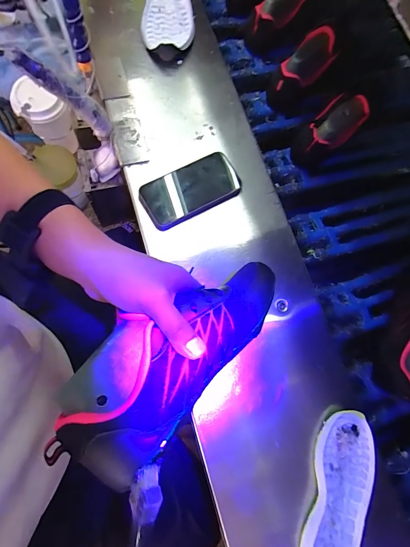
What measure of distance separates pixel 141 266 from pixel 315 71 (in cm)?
55.1

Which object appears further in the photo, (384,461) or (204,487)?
(204,487)

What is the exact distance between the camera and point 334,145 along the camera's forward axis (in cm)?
54.8

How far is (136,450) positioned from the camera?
223mm

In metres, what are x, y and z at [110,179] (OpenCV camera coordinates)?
(-0.172, -0.171, 0.539)

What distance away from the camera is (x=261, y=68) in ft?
2.152

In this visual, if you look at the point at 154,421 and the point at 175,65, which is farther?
the point at 175,65

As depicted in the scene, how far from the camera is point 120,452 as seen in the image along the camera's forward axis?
0.222 metres

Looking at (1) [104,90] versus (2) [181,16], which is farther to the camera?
(2) [181,16]

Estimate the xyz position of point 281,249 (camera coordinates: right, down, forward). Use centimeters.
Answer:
(12.8, -4.1, 49.8)

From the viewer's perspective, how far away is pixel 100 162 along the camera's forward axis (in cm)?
52.0

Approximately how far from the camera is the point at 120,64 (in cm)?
54.6

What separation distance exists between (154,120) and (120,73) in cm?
11.6

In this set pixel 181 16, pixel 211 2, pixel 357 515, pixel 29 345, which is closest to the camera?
pixel 29 345

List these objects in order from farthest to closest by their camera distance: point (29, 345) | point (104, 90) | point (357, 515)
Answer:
point (104, 90) → point (357, 515) → point (29, 345)

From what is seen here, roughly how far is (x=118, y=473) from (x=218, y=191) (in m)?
0.398

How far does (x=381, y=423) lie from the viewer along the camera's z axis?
481 millimetres

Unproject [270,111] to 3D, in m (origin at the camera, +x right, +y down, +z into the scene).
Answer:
(0.133, -0.327, 0.600)

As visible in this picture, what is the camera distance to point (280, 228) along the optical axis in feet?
1.644

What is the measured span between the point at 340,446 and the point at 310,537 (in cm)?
11.6

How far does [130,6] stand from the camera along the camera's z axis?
60.6 centimetres

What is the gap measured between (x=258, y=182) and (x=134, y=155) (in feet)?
0.715

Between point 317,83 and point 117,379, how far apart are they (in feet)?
2.081
